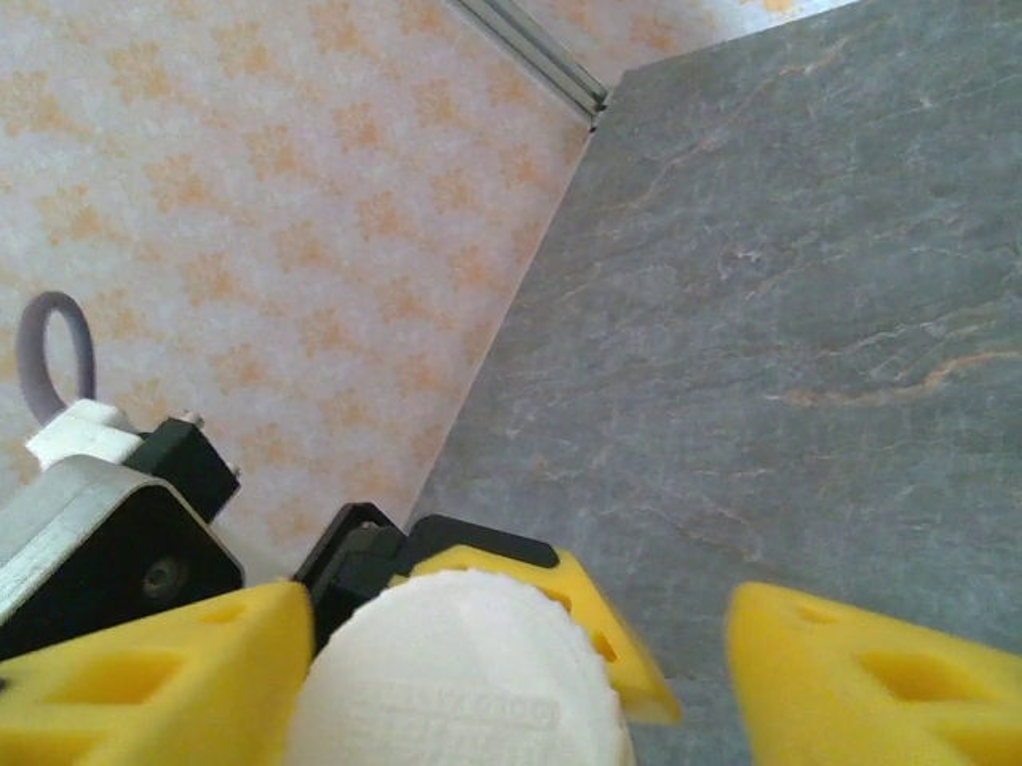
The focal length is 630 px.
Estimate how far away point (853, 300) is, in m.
0.382
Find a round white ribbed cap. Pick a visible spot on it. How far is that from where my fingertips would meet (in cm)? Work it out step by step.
Where the fingertips would meet: pixel (519, 612), depth ≈ 9.3 cm
Round white ribbed cap: pixel (459, 669), depth ≈ 7.6 cm
Forward = object depth − fingertip depth = 7.6 − 9.3 = -1.7 cm
Right of the fingertips ≈ -0.8 cm
Down from the fingertips ≈ 0.1 cm
Straight-line distance = √(forward² + right² + down²) = √((-1.7)² + (-0.8)² + 0.1²) = 1.9 cm
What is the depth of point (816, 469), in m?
0.359
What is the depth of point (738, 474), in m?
0.398
